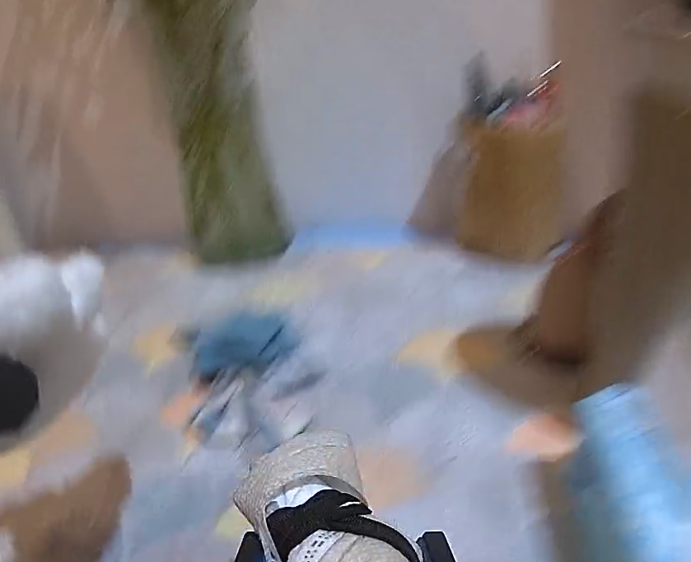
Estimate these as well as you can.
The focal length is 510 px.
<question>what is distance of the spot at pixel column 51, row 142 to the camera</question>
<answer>535 millimeters</answer>
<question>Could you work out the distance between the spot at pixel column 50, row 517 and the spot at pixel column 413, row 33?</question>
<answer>460 millimeters</answer>
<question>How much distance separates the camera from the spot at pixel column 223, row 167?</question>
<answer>452 millimeters</answer>
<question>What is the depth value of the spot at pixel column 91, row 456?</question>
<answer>255 millimeters</answer>
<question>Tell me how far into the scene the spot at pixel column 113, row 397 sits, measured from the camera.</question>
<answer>304 millimeters</answer>
